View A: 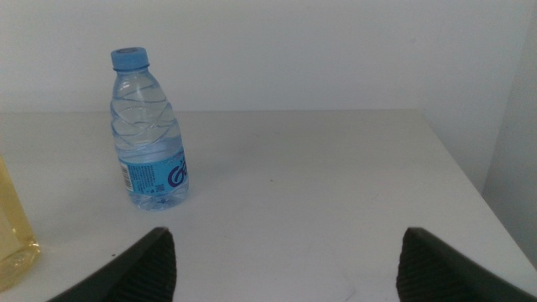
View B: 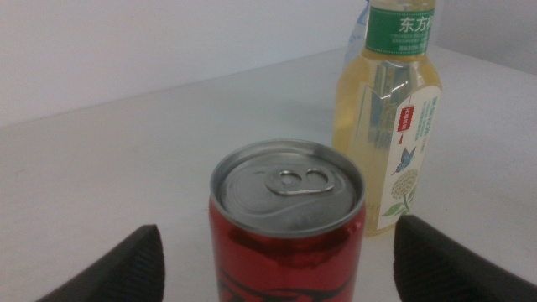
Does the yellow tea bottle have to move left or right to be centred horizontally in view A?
right
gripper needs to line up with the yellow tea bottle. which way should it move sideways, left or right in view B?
right
